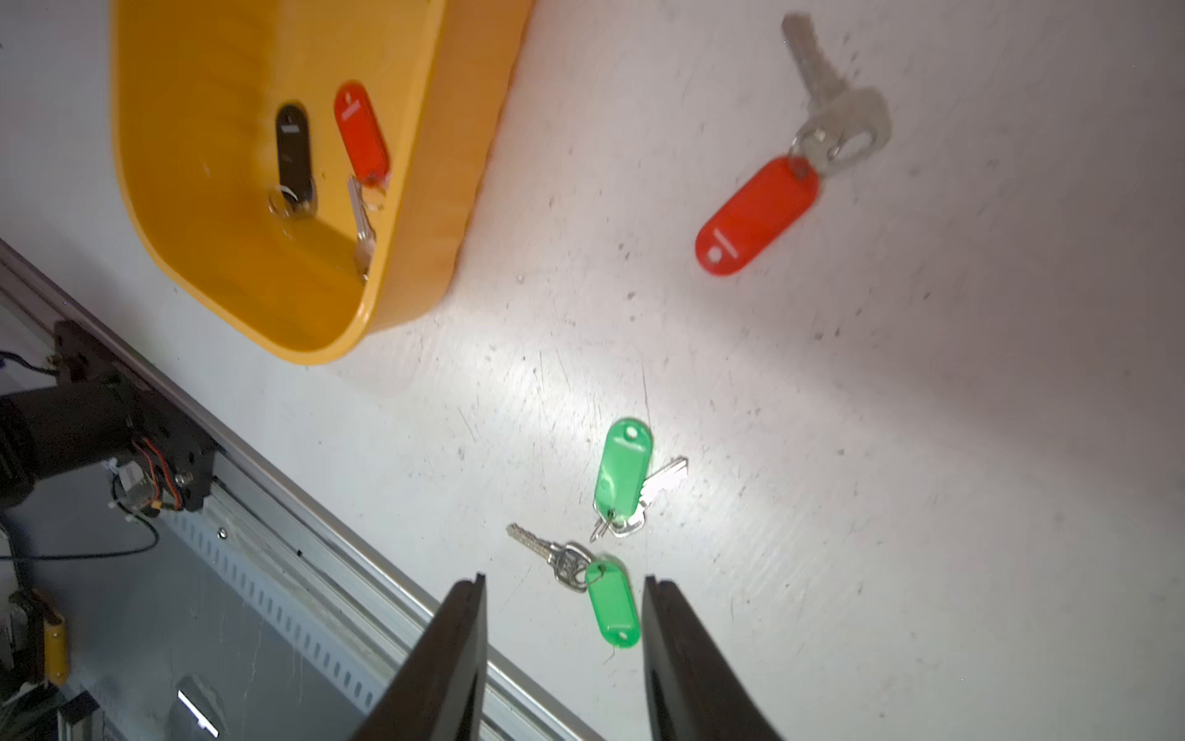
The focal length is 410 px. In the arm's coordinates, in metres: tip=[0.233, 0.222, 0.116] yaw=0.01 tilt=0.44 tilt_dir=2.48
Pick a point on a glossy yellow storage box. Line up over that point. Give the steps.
Glossy yellow storage box: pixel (212, 63)
Where the gripper would land: (655, 440)
Gap right in the picture ≈ -0.223 m
Gap up in the picture ≈ 0.169 m
Picture right, in the arm's axes = (cos(yaw), sin(yaw)) = (cos(0.01), sin(0.01)) = (1.000, 0.010)
Picture up, in the arm's axes = (-sin(yaw), cos(yaw)) = (-0.010, 1.000)
Move = gap right × picture right + gap up × picture up = -0.223 × (1.000, 0.010) + 0.169 × (-0.010, 1.000) = (-0.225, 0.167) m
Goal = tip + move = (0.233, 0.222) + (-0.225, 0.167) = (0.008, 0.389) m
Length of the move = √((-0.225)² + 0.167²) = 0.280 m
Lined up already (within 0.02 m)? 0.280 ≥ 0.02, so no
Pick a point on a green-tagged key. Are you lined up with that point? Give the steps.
Green-tagged key: pixel (611, 595)
Where the gripper would land: (655, 440)
Gap right in the picture ≈ -0.020 m
Gap up in the picture ≈ -0.083 m
Picture right, in the arm's axes = (cos(yaw), sin(yaw)) = (cos(0.01), sin(0.01)) = (1.000, 0.010)
Picture up, in the arm's axes = (-sin(yaw), cos(yaw)) = (-0.010, 1.000)
Move = gap right × picture right + gap up × picture up = -0.020 × (1.000, 0.010) + (-0.083) × (-0.010, 1.000) = (-0.019, -0.083) m
Goal = tip + move = (0.233, 0.222) + (-0.019, -0.083) = (0.214, 0.139) m
Length of the move = √((-0.019)² + (-0.083)²) = 0.085 m
Lined up (within 0.02 m)? 0.085 ≥ 0.02, so no
